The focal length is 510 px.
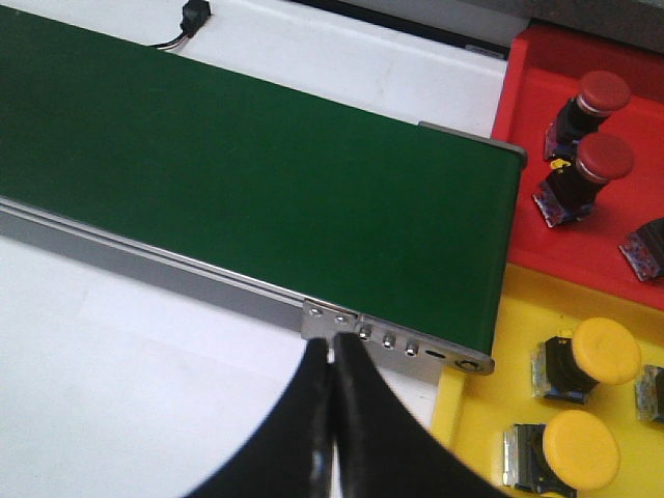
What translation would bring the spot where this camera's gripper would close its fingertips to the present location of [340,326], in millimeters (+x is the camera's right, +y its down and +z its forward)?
(4, 22, 192)

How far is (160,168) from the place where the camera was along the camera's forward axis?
0.33 metres

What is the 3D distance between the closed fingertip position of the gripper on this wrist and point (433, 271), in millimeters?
203

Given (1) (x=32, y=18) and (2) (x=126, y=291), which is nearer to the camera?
(2) (x=126, y=291)

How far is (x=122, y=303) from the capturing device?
0.36 metres

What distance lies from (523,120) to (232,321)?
12.18 inches

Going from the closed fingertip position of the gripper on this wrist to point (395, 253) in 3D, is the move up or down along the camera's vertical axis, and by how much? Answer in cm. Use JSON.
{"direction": "up", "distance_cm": 2.2}

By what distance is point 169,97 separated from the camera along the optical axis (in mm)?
361

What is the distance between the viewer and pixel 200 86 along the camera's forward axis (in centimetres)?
36.7

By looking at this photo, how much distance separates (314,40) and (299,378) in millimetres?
457

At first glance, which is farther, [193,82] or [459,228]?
[193,82]

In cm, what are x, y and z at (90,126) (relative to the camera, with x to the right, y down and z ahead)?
(-15.9, -7.4, 34.5)

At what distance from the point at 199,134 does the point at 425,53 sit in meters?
0.26

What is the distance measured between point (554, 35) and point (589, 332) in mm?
293

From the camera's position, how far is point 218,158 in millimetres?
339

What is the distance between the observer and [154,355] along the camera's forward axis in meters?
0.34

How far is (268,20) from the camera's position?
1.657 ft

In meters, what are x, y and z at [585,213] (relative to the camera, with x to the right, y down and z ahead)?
(0.196, -0.018, 0.393)

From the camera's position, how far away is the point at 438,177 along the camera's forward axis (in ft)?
1.12

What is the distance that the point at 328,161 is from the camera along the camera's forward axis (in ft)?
1.13

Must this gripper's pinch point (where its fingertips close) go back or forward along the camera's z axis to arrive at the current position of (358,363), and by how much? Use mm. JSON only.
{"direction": "back", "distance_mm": 19}

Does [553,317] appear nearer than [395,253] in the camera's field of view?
No

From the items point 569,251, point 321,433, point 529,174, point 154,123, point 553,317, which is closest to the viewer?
point 321,433

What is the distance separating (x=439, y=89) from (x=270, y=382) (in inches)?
11.94

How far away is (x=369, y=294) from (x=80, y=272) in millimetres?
215

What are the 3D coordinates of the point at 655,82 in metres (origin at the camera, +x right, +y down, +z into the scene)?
(0.294, -0.139, 0.463)

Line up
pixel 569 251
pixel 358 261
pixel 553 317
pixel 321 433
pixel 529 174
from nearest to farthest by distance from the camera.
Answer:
pixel 321 433 → pixel 358 261 → pixel 553 317 → pixel 569 251 → pixel 529 174
